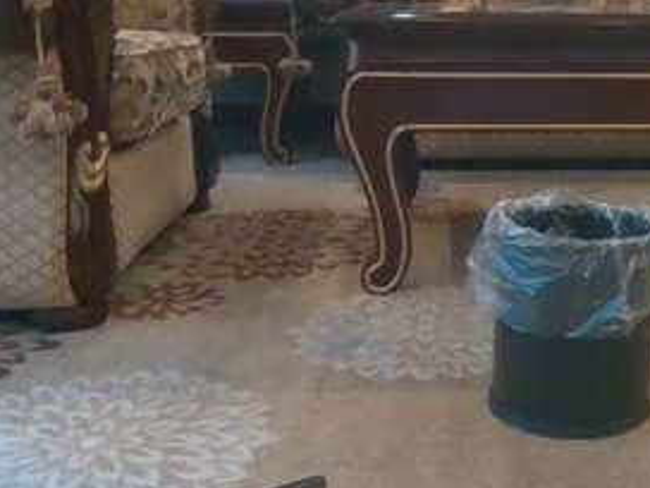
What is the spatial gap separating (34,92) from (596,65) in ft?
3.02

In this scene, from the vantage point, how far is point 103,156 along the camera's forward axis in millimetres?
1682

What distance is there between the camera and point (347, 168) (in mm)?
2927

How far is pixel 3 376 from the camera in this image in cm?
150.6

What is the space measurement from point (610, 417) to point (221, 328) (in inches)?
28.53

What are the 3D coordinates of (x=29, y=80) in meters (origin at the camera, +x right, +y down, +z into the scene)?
(-0.432, -0.244, 1.519)

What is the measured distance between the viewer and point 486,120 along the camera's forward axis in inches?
66.81

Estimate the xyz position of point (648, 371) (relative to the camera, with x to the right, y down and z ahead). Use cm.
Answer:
(43.5, 17.3, 121.6)

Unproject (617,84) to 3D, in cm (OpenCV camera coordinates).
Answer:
(52.8, -28.9, 165.4)

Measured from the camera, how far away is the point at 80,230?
5.334 ft

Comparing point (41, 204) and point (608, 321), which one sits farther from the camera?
point (41, 204)

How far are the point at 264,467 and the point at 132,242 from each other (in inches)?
33.18

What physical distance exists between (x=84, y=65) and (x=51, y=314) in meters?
0.41

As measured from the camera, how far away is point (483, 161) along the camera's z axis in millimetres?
2900

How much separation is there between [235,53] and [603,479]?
2193 millimetres

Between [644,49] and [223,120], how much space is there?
1.97 m

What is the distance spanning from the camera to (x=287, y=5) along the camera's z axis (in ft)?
9.61

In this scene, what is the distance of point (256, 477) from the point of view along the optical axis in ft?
3.79

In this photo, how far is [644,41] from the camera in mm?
1620
